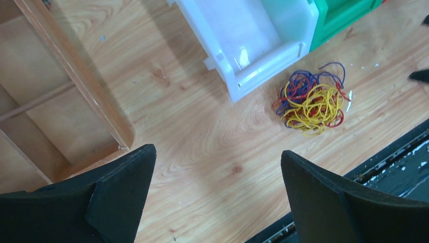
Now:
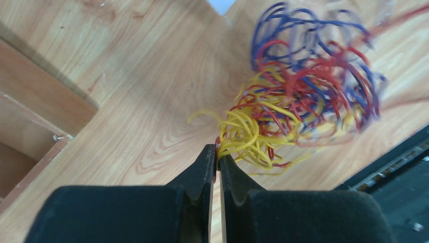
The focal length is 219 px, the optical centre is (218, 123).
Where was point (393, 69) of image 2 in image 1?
[312, 149]
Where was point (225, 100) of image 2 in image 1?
[218, 148]
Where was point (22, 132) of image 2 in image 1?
[73, 140]
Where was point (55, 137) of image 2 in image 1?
[119, 147]
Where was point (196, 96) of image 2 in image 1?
[201, 142]
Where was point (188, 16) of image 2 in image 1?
[210, 96]
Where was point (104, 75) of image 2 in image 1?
[148, 115]
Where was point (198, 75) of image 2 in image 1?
[207, 129]
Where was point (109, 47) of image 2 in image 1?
[158, 100]
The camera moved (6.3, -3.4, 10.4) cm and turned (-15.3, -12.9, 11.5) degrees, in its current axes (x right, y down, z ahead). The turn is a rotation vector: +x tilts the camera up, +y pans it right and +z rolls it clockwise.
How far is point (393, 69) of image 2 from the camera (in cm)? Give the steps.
In image 1: (312, 149)
Lens distortion: small
Without the rotation = (312, 149) rotated by (15.3, 12.9, -11.5) degrees = (378, 62)
Shift in x = 378 - 393 = -15 px
Pixels from centre = 378 - 218 = 160 px
Depth = (focal length × move right - pixels from centre × move ahead) / shift = (219 × 6.3 - 160 × 10.4) / (-15) = (1379.7 - 1664) / (-15) = -284.3 / (-15) = 19.0 cm
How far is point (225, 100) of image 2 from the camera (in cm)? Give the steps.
In image 1: (218, 148)
Lens distortion: small
Without the rotation = (218, 148) rotated by (15.3, 12.9, -11.5) degrees = (267, 84)
Shift in x = 267 - 225 = 42 px
Pixels from centre = 267 - 218 = 49 px
Depth = (focal length × move right - pixels from centre × move ahead) / shift = (219 × 6.3 - 49 × 10.4) / 42 = (1379.7 - 509.6) / 42 = 870.1 / 42 = 20.7 cm
